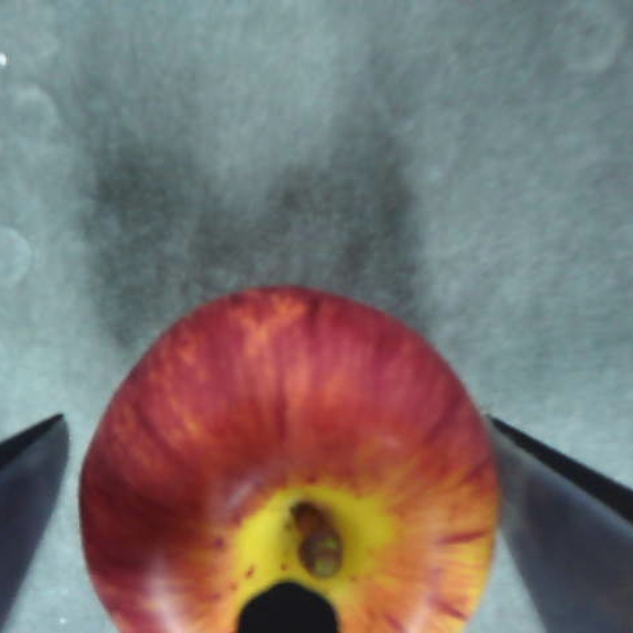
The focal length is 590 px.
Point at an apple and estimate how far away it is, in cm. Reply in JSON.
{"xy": [290, 438], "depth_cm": 9.1}
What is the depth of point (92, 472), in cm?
10.1
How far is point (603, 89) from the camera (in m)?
0.137
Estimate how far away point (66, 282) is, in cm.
15.5
